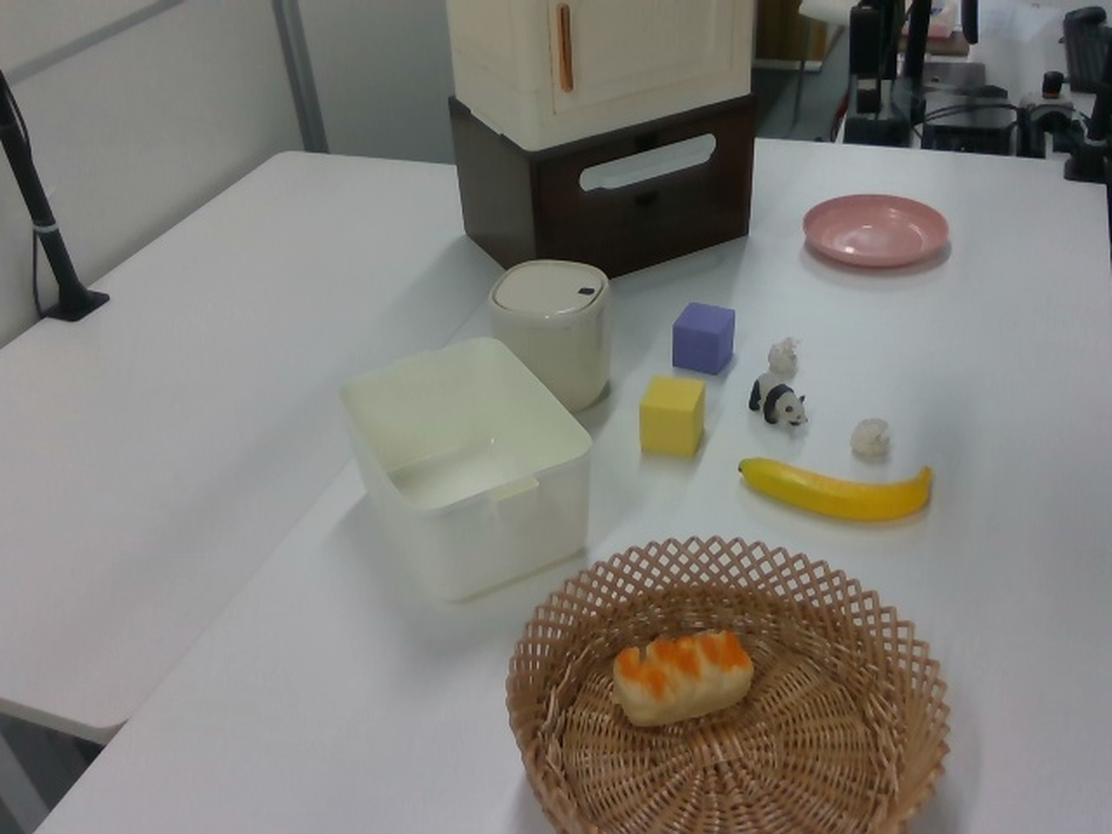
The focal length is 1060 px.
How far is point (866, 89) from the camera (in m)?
0.996
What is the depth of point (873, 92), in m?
0.996
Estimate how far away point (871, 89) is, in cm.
99.4
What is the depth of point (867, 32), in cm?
95.4
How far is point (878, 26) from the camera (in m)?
0.946
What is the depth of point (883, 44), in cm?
98.0
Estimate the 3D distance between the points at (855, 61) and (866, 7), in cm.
4.6
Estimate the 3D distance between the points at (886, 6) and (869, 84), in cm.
6.9
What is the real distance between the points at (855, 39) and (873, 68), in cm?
3.1
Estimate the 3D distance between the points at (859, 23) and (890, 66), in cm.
13.8
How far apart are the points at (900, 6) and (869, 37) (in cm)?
8.2
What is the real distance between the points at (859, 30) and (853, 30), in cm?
0.5
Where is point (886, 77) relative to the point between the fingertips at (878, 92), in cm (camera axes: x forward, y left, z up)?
3.0, -1.8, 2.5
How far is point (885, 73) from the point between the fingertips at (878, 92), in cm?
4.3
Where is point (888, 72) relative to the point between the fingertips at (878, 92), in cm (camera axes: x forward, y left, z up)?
2.6, -1.9, 2.9
